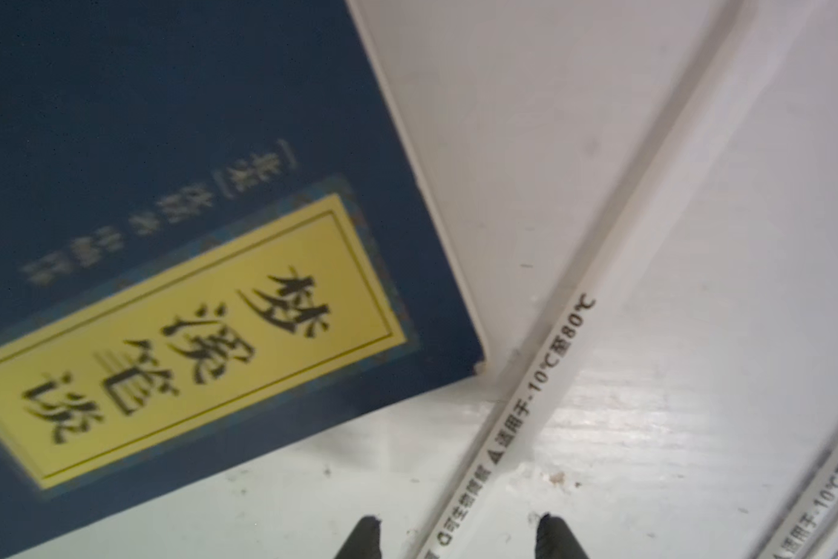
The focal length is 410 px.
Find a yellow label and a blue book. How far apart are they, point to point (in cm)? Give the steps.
Yellow label: at (268, 310), depth ≈ 8.1 cm
Blue book: at (176, 278), depth ≈ 7.8 cm
Difference in the image plane ≈ 1.8 cm
Depth difference = 8.1 − 7.8 = 0.3 cm
Distance = √(difference in the image plane² + depth difference²) = √(1.8² + 0.3²) = 1.8 cm
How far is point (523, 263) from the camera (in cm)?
8.9
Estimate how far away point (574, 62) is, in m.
0.075
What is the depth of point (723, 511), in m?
0.116
